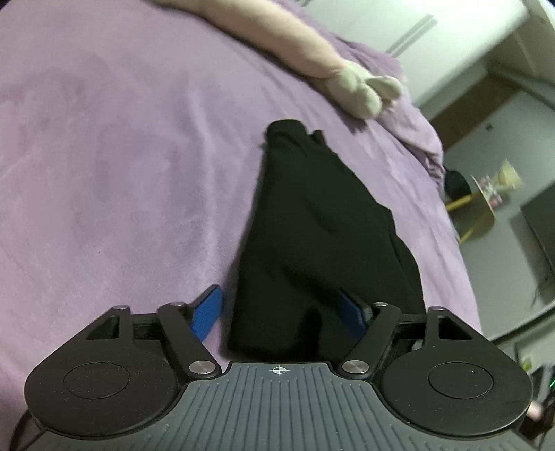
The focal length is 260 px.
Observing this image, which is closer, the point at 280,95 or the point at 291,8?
the point at 280,95

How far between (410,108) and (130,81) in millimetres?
977

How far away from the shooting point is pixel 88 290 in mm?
104

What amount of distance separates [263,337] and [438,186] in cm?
118.2

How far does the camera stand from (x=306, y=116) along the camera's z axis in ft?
1.353

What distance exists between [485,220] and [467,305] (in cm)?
192.2

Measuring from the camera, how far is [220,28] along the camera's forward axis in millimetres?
452

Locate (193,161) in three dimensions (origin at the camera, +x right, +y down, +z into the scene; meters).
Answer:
(-0.069, -0.057, 0.200)

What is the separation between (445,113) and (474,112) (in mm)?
548

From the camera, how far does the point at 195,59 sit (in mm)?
308

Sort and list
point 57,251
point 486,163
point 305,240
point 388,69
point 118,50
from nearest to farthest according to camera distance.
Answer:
point 57,251
point 305,240
point 118,50
point 388,69
point 486,163

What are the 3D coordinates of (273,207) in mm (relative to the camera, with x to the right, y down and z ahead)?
(-3, -16, 190)

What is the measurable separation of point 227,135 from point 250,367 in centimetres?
23.7

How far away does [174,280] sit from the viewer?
0.138 m

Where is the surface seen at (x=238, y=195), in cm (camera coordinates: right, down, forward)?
(-3.2, -2.8, 20.9)

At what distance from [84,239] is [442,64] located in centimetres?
241.7

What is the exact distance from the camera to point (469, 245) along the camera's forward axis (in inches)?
72.20

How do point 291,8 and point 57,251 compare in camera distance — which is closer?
point 57,251

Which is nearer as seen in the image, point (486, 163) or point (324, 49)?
point (324, 49)

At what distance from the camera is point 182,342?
0.236 feet

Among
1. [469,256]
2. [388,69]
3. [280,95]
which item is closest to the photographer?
[280,95]

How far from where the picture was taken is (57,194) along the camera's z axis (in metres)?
0.114

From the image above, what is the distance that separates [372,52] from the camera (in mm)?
835
